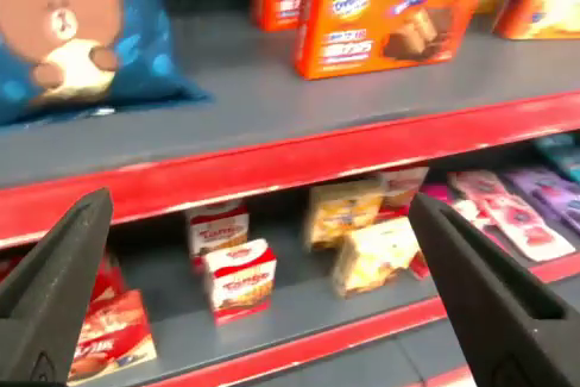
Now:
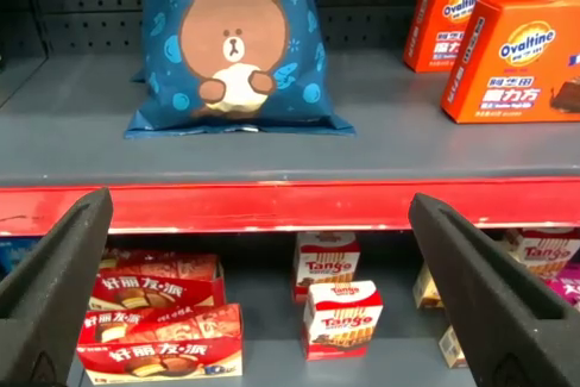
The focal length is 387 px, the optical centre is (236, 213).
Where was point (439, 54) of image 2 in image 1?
[285, 11]
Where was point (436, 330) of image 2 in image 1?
[327, 269]
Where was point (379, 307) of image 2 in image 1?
[273, 262]
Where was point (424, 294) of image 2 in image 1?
[312, 239]
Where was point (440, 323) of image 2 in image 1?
[329, 261]
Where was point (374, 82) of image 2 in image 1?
[229, 45]
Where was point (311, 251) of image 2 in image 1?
[202, 221]
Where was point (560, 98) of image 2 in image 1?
[389, 47]
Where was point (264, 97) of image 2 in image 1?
[111, 74]
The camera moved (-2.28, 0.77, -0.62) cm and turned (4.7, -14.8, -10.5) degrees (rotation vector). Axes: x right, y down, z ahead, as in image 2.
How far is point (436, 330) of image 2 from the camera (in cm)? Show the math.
Same point in image 1: (327, 269)
Lens distortion: small
Corrected for the turn = (327, 269) rotated by (-4.7, 14.8, 10.5) degrees = (427, 337)
Disparity in x = 427 - 436 = -9 px, too small to triangulate
Estimated depth: about 65.5 cm
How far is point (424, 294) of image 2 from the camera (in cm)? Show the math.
Same point in image 1: (312, 239)
Lens distortion: small
Corrected for the turn = (312, 239) rotated by (-4.7, 14.8, 10.5) degrees = (415, 300)
Disparity in x = 415 - 424 = -9 px, too small to triangulate
Estimated depth: about 66.5 cm
